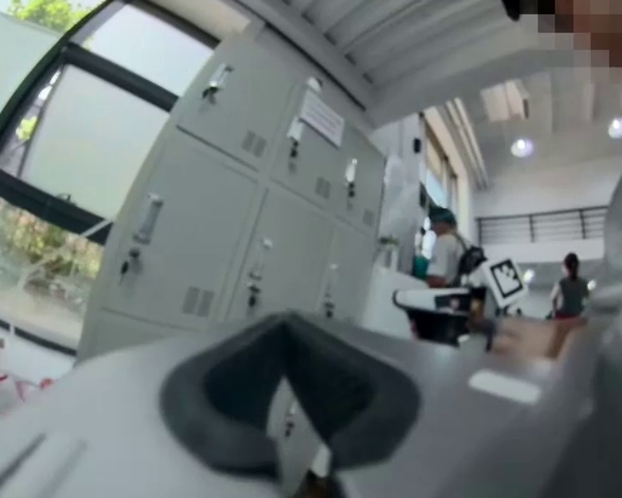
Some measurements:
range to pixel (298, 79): 64.2 cm.
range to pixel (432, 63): 120.3 cm.
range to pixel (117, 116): 76.6 cm.
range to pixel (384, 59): 130.6 cm.
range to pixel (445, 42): 101.7 cm.
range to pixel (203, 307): 47.8 cm.
